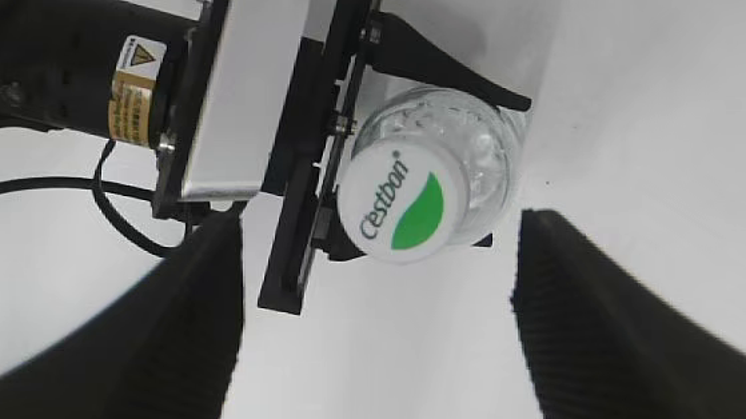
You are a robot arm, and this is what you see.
What is the forward (approach-axis) distance from the jaw tips to the bottle?
~3.6 cm

Is the target, the bottle, left or right of where the fingers are?
right

how far is the white cap off the gripper centerline, left or right?
0.6 cm to the right

